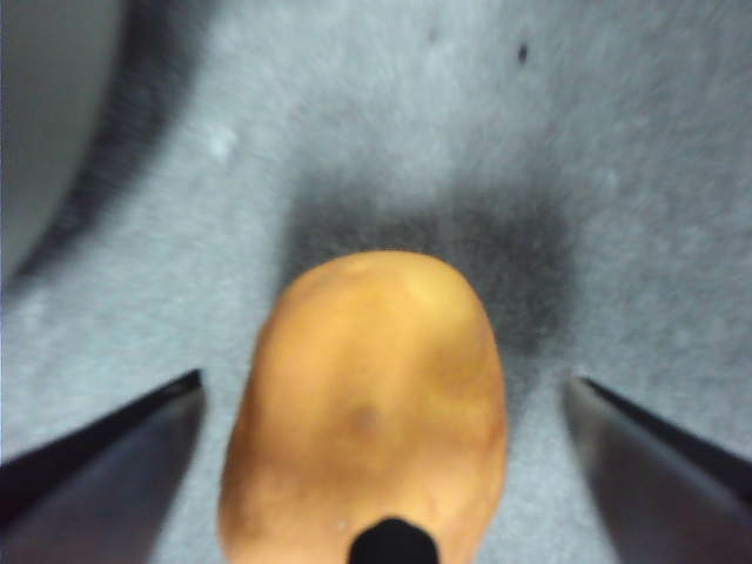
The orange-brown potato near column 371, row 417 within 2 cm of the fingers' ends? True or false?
false
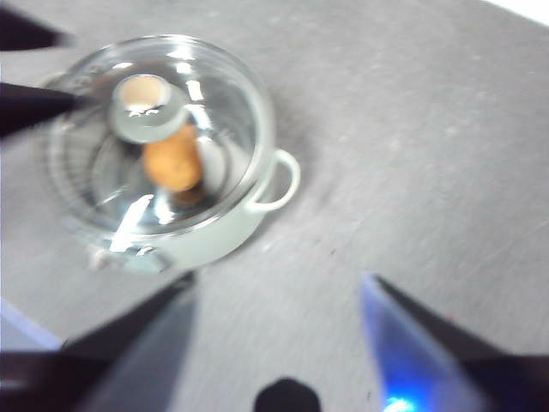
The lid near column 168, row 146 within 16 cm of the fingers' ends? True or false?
false
